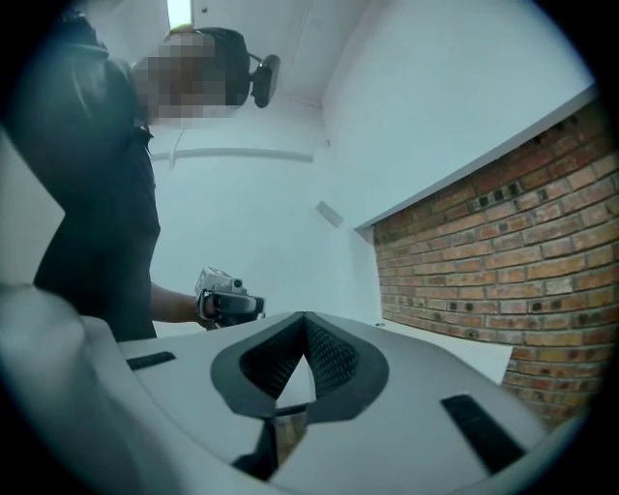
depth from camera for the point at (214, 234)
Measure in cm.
93.9 cm
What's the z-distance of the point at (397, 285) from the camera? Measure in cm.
80.4 cm
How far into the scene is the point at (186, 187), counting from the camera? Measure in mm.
959 mm
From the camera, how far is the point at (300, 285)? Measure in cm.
99.1 cm
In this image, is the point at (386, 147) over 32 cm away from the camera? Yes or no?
yes
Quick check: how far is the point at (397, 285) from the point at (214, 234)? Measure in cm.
127.6 cm
